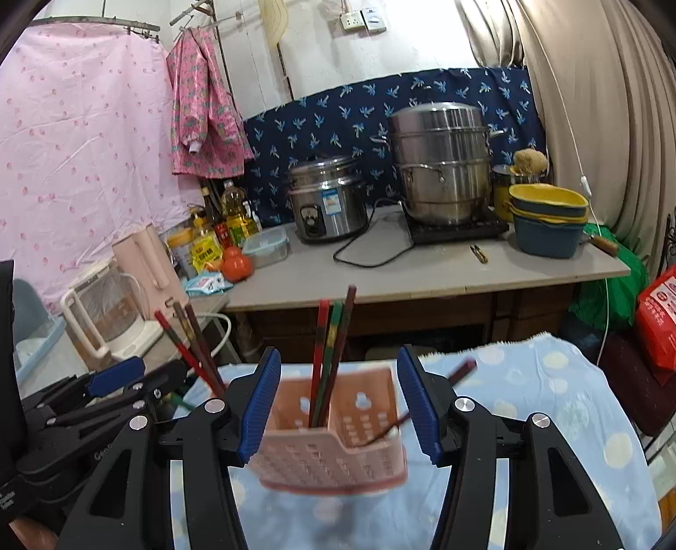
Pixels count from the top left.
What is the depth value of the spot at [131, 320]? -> ~49.2 centimeters
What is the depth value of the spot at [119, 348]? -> ~45.6 centimeters
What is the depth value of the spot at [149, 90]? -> ~70.6 centimeters
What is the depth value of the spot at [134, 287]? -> ~53.1 centimeters
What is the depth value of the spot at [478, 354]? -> ~38.8 centimeters
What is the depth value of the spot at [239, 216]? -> ~93.7 centimeters
